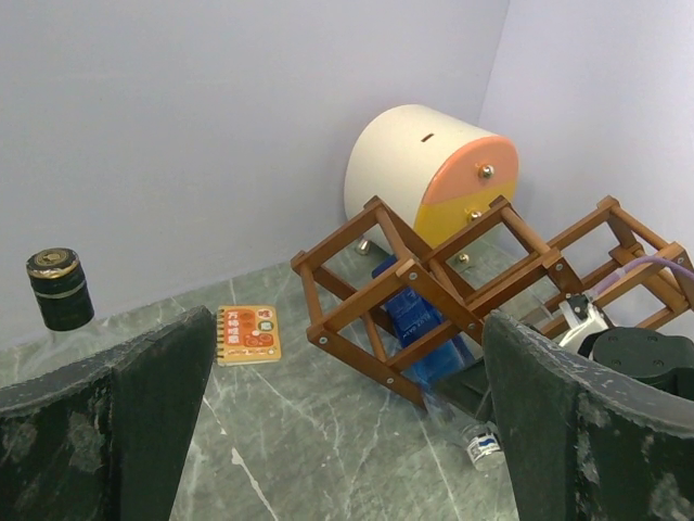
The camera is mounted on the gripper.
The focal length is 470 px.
Seen through the back of a slide of this image, which side holds the bottle @ <78, 337>, left or right?

right

Compared with the right side of the image, does the left side show more or less of the black cap @ <52, 266>?

more

